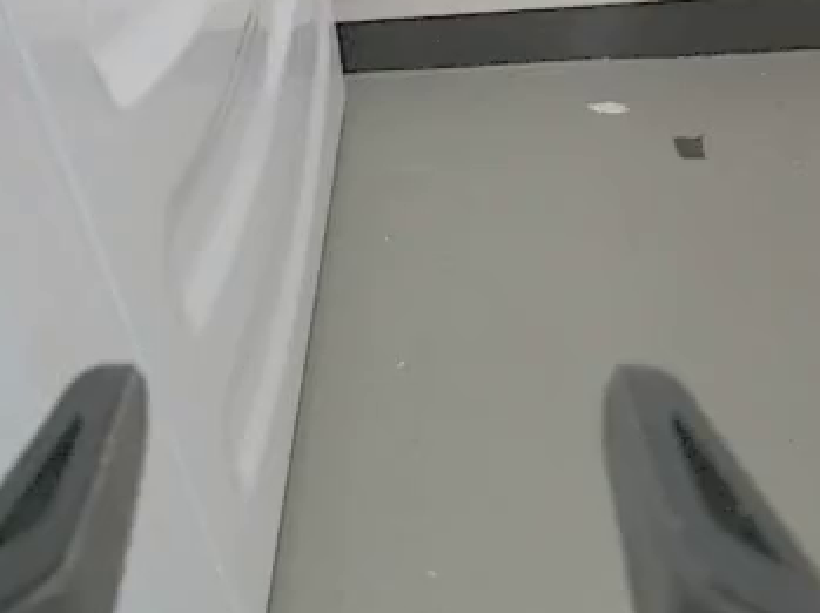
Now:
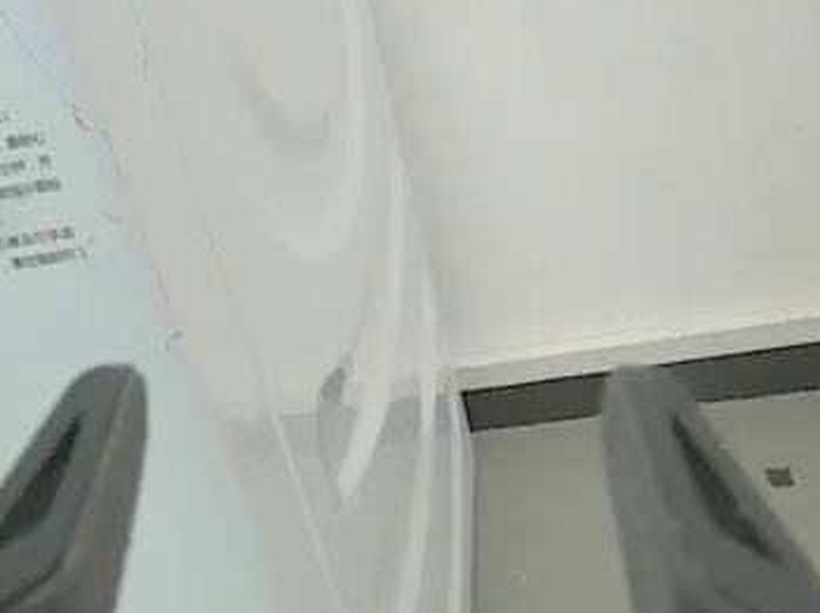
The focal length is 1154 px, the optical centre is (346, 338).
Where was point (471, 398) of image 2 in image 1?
[347, 31]
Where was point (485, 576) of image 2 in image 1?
[339, 236]
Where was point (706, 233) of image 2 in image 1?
out of view
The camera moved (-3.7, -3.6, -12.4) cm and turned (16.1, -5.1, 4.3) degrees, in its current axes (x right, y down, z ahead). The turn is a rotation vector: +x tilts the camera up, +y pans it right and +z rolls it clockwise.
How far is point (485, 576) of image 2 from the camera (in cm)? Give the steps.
Same point in image 1: (339, 236)
Lens distortion: small
Without the rotation = (339, 236) rotated by (-16.1, 5.1, -4.3) degrees = (448, 560)
Parallax in x = 448 - 485 = -37 px
Pixels from centre = 448 - 346 = 102 px
Depth = (focal length * move right - pixels from centre * move ahead) / parallax = (1154 * (-3.7) - 102 * (-12.4)) / (-37) = (-4269.8 - (-1264.8)) / (-37) = -3005 / (-37) = 81.2 cm
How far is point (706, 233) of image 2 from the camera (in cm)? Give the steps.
Same point in image 1: out of view, so can't triangulate
Depth ~ 83.9 cm
